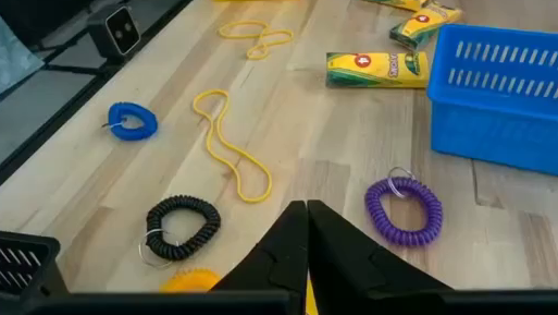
What is the direct line distance between point [537, 251] and point [398, 226] (cm)?
=> 8.5 centimeters.
Give me the direct distance from point [420, 124] to point [369, 232]. [cm]
=> 12.1 centimeters.
Depth of point [196, 60] from the viewer (cm)?
=> 41.0 centimeters.
Order point [37, 114] and point [369, 232] by distance to the camera: which is closest?
=> Point [369, 232].
What's the as-the-crow-flies distance from point [44, 21] to point [37, 114] (cm)?
=> 100.5 centimeters.
What's the depth to point [537, 251] (cm)?
=> 21.8 centimeters.
How far away does point [398, 226] sit from the point where this was shot (cm)?
=> 23.8 centimeters.
